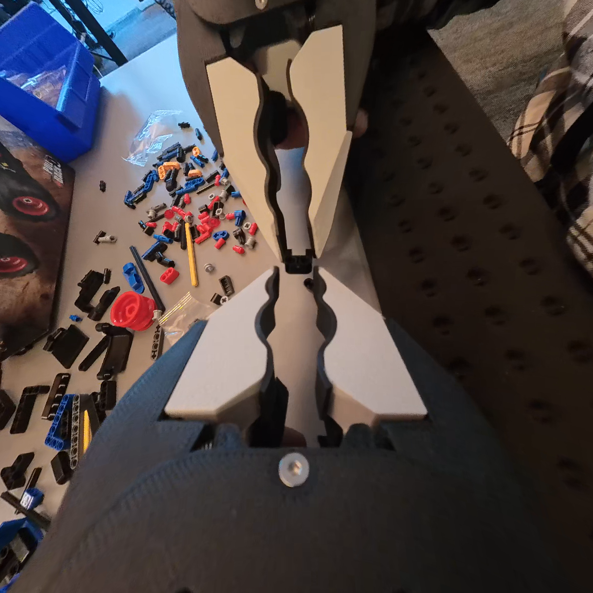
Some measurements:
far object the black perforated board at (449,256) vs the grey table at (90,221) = grey table
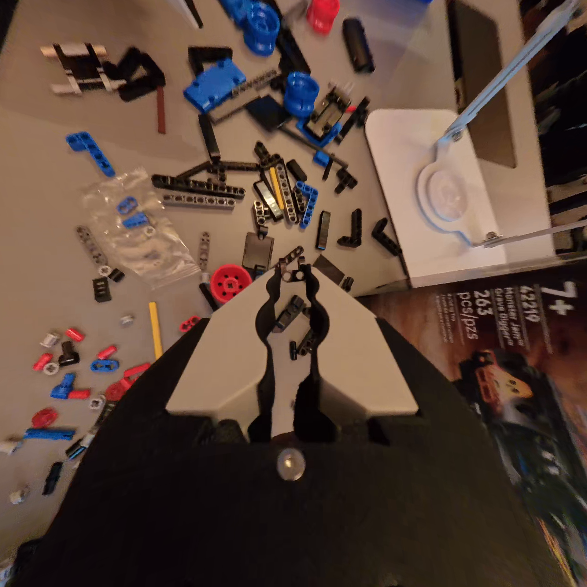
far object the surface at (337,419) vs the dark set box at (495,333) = dark set box at (495,333)
